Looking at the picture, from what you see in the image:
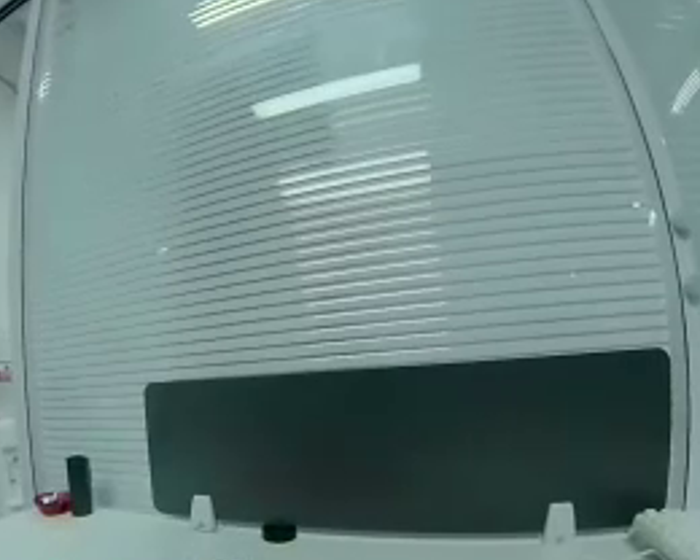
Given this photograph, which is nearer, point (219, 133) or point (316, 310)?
point (316, 310)

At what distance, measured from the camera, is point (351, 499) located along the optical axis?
53.6cm

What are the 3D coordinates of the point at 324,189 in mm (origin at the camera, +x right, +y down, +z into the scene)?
(-37, -144, 668)

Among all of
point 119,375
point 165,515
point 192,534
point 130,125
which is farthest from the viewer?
point 130,125

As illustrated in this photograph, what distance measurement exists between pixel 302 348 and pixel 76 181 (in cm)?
63.3

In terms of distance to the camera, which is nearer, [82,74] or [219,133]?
[219,133]

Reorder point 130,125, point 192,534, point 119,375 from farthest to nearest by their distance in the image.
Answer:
point 130,125, point 119,375, point 192,534

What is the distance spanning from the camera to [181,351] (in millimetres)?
656

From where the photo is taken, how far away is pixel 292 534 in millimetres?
527

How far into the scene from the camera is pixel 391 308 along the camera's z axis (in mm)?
616

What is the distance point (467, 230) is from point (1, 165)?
248.9cm

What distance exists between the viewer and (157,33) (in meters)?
0.804

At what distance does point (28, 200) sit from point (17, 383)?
17.84 inches

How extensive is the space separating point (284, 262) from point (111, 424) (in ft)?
1.493

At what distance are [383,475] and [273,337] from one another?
0.266m

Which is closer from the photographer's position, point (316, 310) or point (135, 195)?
point (316, 310)

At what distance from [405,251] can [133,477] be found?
24.62 inches

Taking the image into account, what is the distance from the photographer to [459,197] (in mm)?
634

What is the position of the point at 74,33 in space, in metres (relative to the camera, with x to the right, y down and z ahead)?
(-0.660, -0.699, 0.871)

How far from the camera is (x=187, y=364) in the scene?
650 millimetres

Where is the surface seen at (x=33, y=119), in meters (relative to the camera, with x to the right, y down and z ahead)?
(-0.767, -0.462, 0.839)

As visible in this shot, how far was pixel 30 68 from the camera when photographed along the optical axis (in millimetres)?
862

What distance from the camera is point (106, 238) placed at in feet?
2.387
